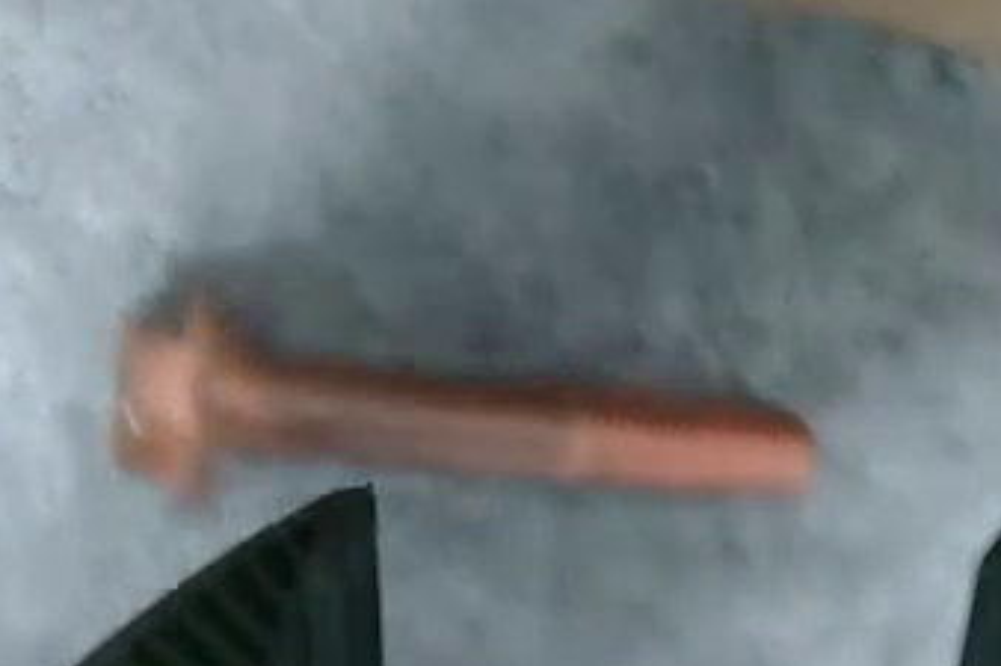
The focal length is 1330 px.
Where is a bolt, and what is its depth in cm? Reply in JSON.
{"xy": [466, 424], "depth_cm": 13.7}
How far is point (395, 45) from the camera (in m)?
0.136
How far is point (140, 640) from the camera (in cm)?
10.0
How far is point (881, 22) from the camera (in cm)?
14.1
